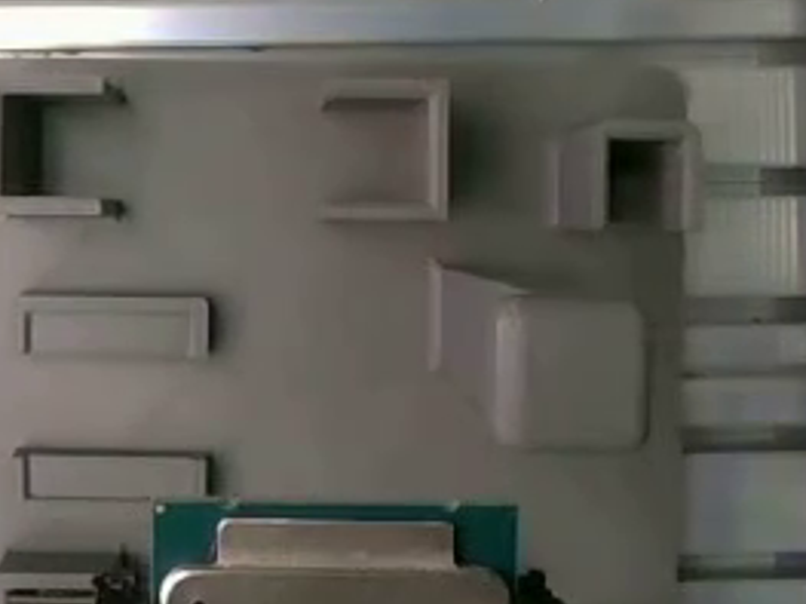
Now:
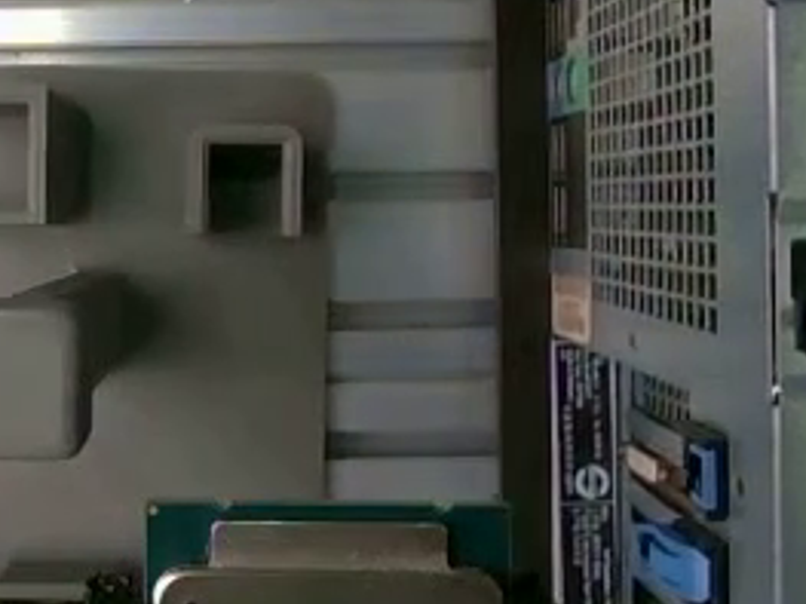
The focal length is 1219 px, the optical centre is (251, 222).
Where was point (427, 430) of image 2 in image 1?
[779, 425]
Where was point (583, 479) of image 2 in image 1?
out of view
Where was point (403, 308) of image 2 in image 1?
[755, 303]
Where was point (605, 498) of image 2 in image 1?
out of view
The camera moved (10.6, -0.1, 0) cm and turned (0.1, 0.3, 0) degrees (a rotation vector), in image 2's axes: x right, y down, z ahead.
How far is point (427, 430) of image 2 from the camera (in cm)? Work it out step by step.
In image 1: (779, 425)
Lens distortion: small
With the camera's turn undone = (779, 425) rotated by (-0.1, -0.3, 0) degrees = (772, 427)
Parallax in x = 772 - 427 = 345 px
Pixels from centre = 772 - 251 = 521 px
Depth = (focal length × move right - pixels from centre × move ahead) / parallax = (1219 × 10.6 - 521 × 0) / 345 = (12921.4 - 0) / 345 = 12921.4 / 345 = 37.5 cm
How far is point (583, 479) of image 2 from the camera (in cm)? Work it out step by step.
In image 1: out of view, so can't triangulate
Estimated depth ≈ 35.5 cm
